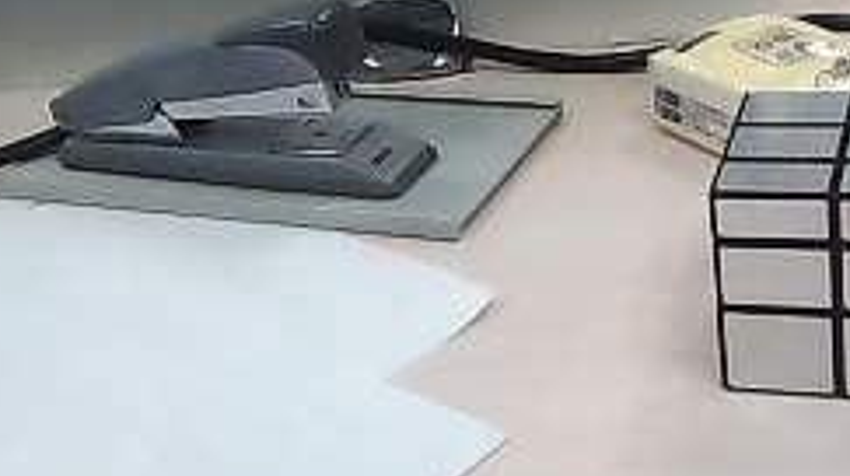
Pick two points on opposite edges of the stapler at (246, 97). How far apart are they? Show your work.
True size ≈ 5.5 cm
Edges: (240, 184), (253, 20)
Apparent size = √((253 - 240)² + (184 - 20)²) = 165 px
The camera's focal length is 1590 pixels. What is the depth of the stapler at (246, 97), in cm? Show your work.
Depth = focal length × true size / apparent size = 1590 × 5.5 / 165 = 53.0 cm
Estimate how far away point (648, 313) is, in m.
0.438
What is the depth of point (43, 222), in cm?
53.2
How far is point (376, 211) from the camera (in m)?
0.500
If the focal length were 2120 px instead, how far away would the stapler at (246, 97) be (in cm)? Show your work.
Depth = focal length × true size / apparent size = 2120 × 5.5 / 165 = 70.7 cm
